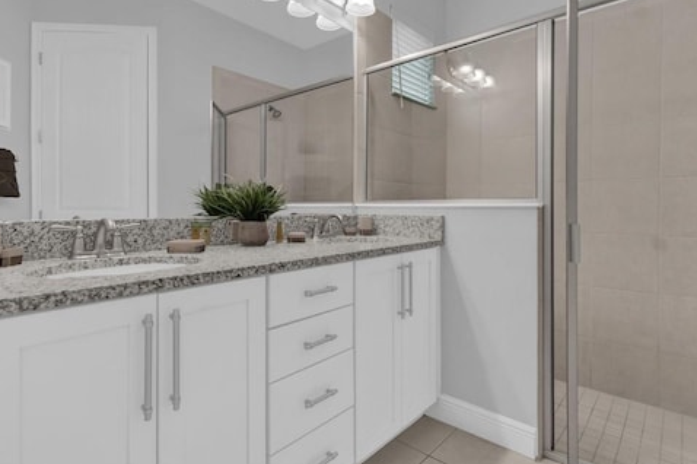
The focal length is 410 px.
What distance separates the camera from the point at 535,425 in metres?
1.69

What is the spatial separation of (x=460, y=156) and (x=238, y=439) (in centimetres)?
169

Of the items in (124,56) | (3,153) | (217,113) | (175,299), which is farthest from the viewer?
(217,113)

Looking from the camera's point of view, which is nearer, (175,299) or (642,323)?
(175,299)

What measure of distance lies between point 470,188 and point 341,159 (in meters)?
0.70

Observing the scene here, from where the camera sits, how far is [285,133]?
1.93 metres

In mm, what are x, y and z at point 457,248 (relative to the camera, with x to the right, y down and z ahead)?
(493, 73, 1879)

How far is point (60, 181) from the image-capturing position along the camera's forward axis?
4.03 feet

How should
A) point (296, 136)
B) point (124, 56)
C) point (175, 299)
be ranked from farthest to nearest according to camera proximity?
1. point (296, 136)
2. point (124, 56)
3. point (175, 299)

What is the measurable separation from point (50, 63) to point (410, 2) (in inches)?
86.1

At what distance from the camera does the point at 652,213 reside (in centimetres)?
158

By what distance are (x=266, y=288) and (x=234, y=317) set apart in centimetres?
12

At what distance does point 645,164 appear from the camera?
154 cm

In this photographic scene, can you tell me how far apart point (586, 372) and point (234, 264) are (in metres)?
1.40

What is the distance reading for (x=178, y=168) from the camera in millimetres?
1506

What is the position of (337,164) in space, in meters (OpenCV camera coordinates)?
(-0.06, -0.38, 2.25)

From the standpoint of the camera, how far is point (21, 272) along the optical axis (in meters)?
1.01

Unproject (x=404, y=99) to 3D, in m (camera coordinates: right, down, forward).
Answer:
(0.32, -0.75, 2.30)

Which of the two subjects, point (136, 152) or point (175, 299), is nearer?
point (175, 299)

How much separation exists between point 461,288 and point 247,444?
3.75 ft

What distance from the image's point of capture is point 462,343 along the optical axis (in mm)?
1876

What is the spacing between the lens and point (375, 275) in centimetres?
150

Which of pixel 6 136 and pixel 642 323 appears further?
pixel 642 323
